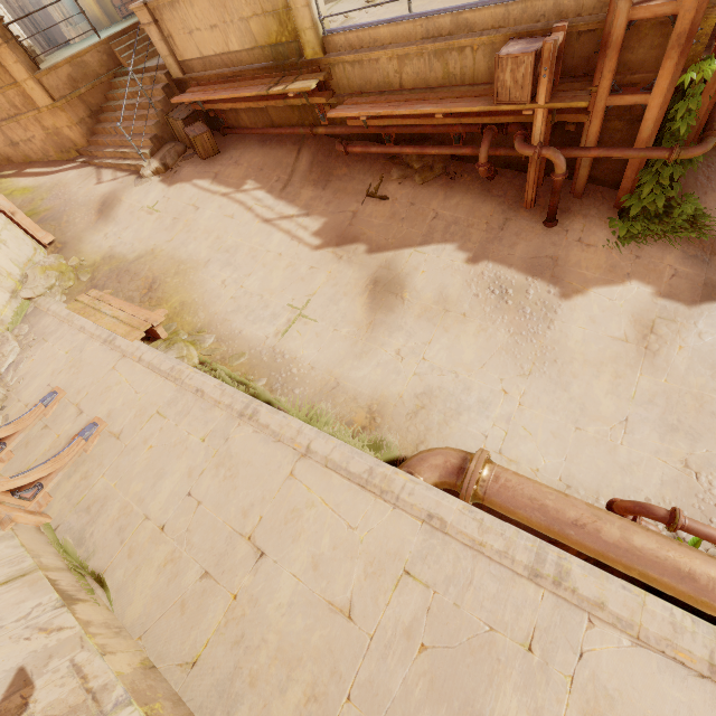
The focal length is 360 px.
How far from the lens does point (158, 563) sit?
4035 mm

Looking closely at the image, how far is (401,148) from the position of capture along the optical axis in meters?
7.57

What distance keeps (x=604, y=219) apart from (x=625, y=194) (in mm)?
472

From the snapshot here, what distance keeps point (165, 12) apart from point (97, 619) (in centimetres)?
1186

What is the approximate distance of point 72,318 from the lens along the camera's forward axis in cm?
736

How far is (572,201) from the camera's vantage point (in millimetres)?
6676

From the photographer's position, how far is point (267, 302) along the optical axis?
7.32 metres

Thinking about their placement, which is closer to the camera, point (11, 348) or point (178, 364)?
point (178, 364)

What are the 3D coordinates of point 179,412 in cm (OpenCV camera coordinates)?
(-260, 79, 521)

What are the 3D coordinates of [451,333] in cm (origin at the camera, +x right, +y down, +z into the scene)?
(164, -42, 627)

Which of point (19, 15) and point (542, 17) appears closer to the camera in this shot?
point (542, 17)

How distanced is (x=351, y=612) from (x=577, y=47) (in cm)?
791

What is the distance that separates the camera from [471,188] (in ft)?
24.1

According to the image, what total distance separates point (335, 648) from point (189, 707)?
143cm

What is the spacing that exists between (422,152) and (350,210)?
188 cm

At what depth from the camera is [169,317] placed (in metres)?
7.38

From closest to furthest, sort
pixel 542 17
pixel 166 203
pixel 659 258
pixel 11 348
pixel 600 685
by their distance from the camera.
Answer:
pixel 600 685 < pixel 542 17 < pixel 659 258 < pixel 11 348 < pixel 166 203

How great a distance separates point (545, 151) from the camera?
5746 mm

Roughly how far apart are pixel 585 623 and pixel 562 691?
505 millimetres

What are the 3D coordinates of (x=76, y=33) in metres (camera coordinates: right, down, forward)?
(-9.38, -10.84, 11.94)

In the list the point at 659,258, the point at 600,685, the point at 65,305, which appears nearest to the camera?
the point at 600,685

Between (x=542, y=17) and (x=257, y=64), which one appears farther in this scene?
(x=257, y=64)

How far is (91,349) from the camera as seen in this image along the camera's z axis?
21.8 feet
